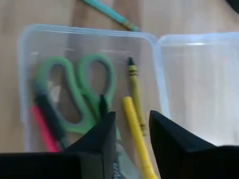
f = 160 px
<question>Robot self-check: advance 6 cm in gripper direction; still short of the green-handled scissors at (81, 94)? (yes/no)</question>
<answer>no</answer>
<question>What two moves in the plane at right angles to the fingers would put the TCP in line with the yellow marker at (138, 131)? Tell me briefly.</question>
<answer>I'd say 1 cm right and 4 cm down.</answer>
<question>Robot self-check: advance 8.4 cm in gripper direction; still short of the yellow marker at (138, 131)? (yes/no)</question>
<answer>no</answer>
<question>Work out where to send the fingers, relative to themselves, to reach the pink pen at (44, 130). Answer in a sentence.</question>
<answer>Move the gripper 7 cm left, 2 cm down and 2 cm forward.</answer>
<question>In gripper-forward terms, how far away is the thin green crayon at (134, 92) from the tips? Tell me briefly.</question>
<answer>7 cm or so.</answer>
<question>Which way must you shift to be aligned with the green-handled scissors at (81, 94): left or right? Tell me briefly.</question>
<answer>Looks like left.</answer>
